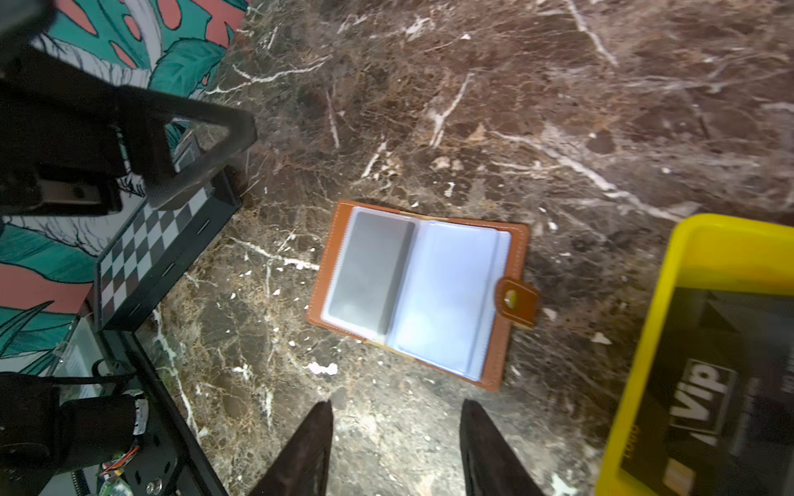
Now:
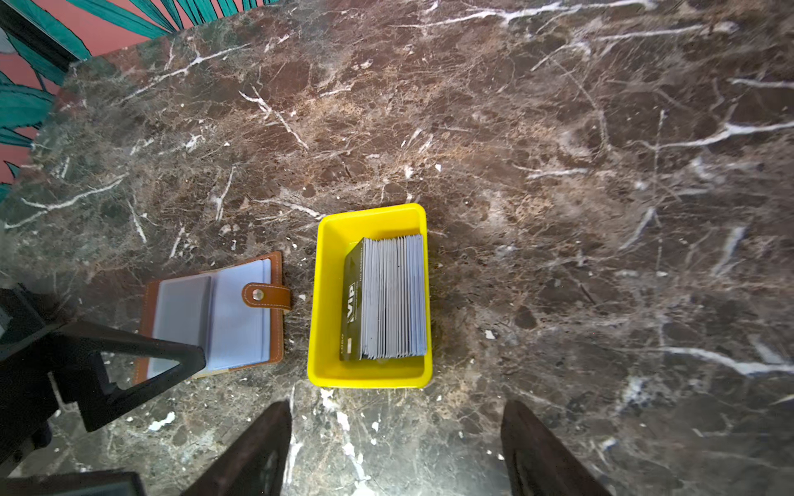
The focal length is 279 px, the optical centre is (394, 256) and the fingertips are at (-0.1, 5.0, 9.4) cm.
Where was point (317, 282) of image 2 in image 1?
[651, 333]
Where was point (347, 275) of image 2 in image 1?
[683, 330]
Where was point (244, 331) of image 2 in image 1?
[450, 320]
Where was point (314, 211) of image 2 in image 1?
[605, 180]
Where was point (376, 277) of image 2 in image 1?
out of view
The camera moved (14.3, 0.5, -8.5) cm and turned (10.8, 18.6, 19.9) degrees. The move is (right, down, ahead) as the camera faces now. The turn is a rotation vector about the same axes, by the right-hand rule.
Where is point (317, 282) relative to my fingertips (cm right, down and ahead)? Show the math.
In image 1: (651, 333)
Lens distortion: small
With the camera's turn undone = (651, 333) rotated by (-10.8, -18.6, -19.9) degrees = (541, 305)
Disparity in x = 541 - 317 = 224 px
Pixels from centre = 541 - 394 = 147 px
Depth = (focal length * move right - pixels from centre * move ahead) / disparity = (279 * 14.3 - 147 * (-8.5)) / 224 = (3989.7 - (-1249.5)) / 224 = 5239.2 / 224 = 23.4 cm
Right of the camera: about -6.4 cm
Down from the camera: about 2.0 cm
Offset = (right, down, depth) - fingertips = (-6.4, 2.0, 23.4) - (-0.1, 5.0, 9.4) = (-6.3, -3.0, 14.0) cm
Is that point where the fingertips would close? no
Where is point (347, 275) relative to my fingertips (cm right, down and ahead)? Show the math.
In image 1: (683, 330)
Lens distortion: small
With the camera's turn undone = (683, 330) rotated by (-10.8, -18.6, -19.9) degrees = (559, 293)
Disparity in x = 559 - 347 = 212 px
Pixels from centre = 559 - 394 = 165 px
Depth = (focal length * move right - pixels from centre * move ahead) / disparity = (279 * 14.3 - 165 * (-8.5)) / 212 = (3989.7 - (-1402.5)) / 212 = 5392.2 / 212 = 25.4 cm
Right of the camera: about -4.2 cm
Down from the camera: about 1.6 cm
Offset = (right, down, depth) - fingertips = (-4.2, 1.6, 25.4) - (-0.1, 5.0, 9.4) = (-4.1, -3.4, 16.0) cm
Is that point where the fingertips would close? no
